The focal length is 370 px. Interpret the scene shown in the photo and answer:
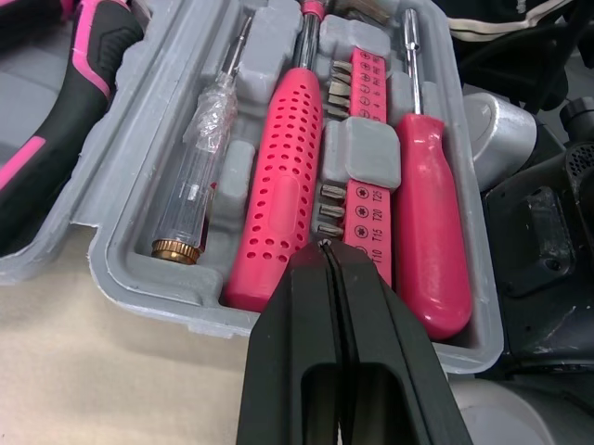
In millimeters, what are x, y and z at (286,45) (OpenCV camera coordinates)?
(-5, -73, 149)

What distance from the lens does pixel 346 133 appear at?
13.0 centimetres

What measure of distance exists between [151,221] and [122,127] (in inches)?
1.22

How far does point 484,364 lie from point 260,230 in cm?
7.3

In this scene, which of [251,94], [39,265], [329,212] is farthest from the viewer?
[251,94]

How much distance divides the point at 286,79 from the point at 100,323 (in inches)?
4.20

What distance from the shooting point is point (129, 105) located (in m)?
0.111

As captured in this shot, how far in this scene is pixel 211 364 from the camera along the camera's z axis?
0.110 meters

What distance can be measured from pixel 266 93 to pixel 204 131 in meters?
0.035

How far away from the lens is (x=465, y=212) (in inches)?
4.82

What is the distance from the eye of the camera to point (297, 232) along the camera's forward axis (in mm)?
108

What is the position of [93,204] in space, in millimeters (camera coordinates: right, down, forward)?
(-54, -5, 95)

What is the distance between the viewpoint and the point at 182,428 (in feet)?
0.333

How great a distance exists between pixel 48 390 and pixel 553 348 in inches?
6.39

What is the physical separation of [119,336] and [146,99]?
7.3 cm

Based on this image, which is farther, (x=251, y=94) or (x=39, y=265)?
(x=251, y=94)

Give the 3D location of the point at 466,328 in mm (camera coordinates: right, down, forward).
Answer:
(49, 31, 105)

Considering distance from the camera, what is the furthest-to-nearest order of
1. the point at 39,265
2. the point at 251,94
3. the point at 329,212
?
1. the point at 251,94
2. the point at 329,212
3. the point at 39,265

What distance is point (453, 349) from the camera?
0.323 feet

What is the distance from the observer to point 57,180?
111 mm

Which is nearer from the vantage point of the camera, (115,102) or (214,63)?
(115,102)

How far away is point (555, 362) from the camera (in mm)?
128

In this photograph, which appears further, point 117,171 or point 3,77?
point 3,77
